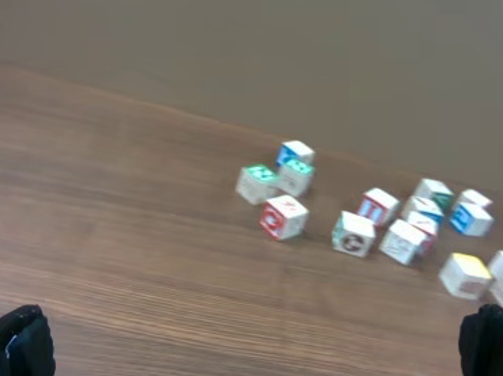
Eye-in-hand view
In the photo, the pale wooden cube at (x=284, y=213) is found to the right of the gripper.
In the gripper's forward direction, the gap from the tips to the pale wooden cube at (x=284, y=213) measures 11 inches.
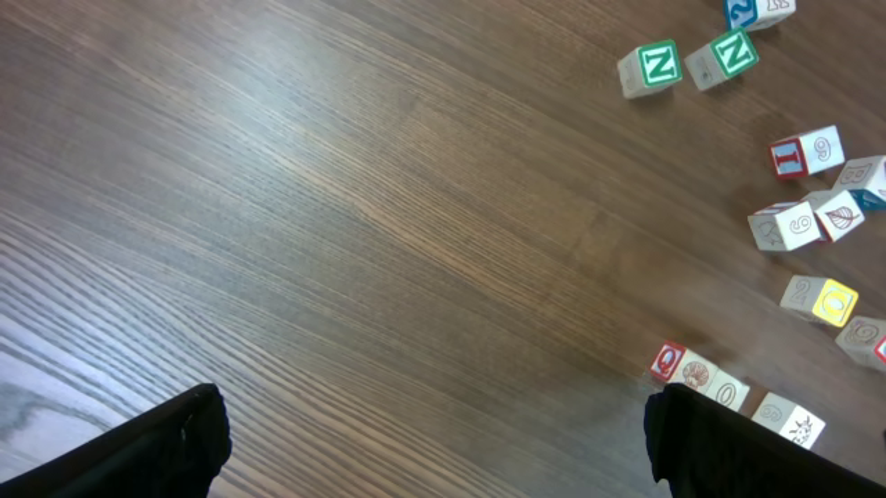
In the photo, the pale wooden cube at (x=780, y=415) is found to the right of the gripper.
In the gripper's forward direction, the gap from the tips to the green-lettered cube at (x=651, y=71) measures 11 inches.
